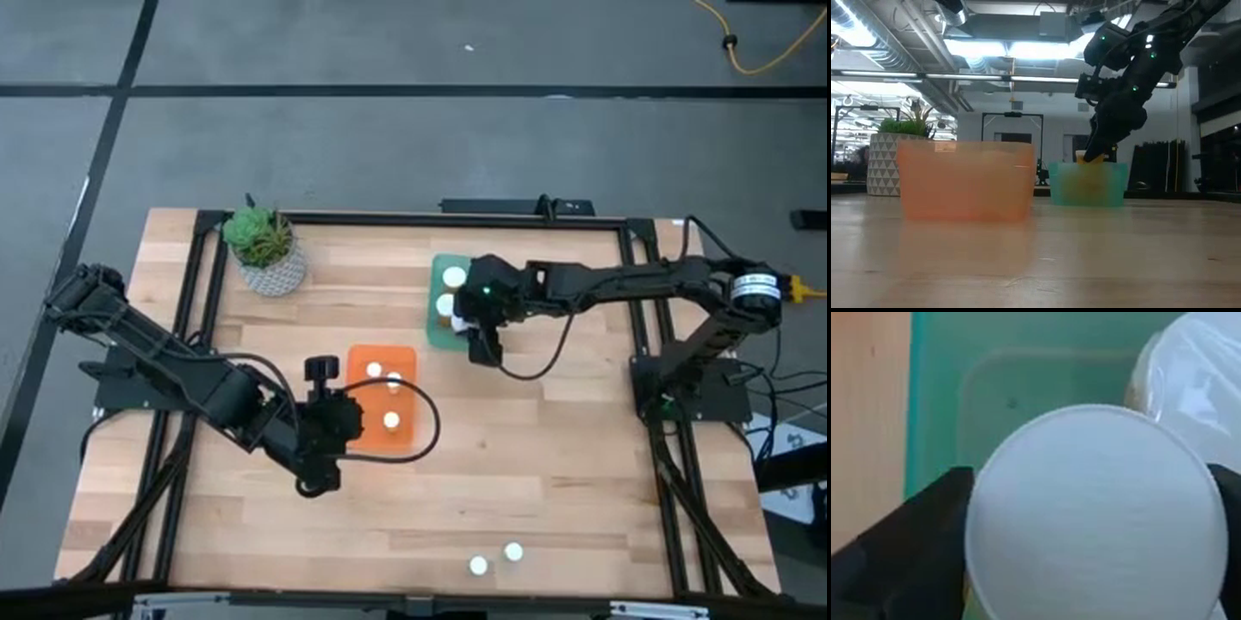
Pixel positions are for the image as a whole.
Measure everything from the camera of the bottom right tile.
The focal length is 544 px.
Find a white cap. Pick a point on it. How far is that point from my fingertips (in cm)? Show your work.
Where the fingertips would meet: pixel (1094, 498), depth ≈ 10.9 cm
White cap: pixel (1002, 540), depth ≈ 8.8 cm
Forward = object depth − fingertip depth = 8.8 − 10.9 = -2.1 cm
Right of the fingertips ≈ -1.7 cm
Down from the fingertips ≈ 0.3 cm
Straight-line distance = √(forward² + right² + down²) = √((-2.1)² + (-1.7)² + 0.3²) = 2.7 cm
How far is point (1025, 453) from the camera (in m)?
0.093
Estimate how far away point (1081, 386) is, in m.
0.187
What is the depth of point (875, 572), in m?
0.065
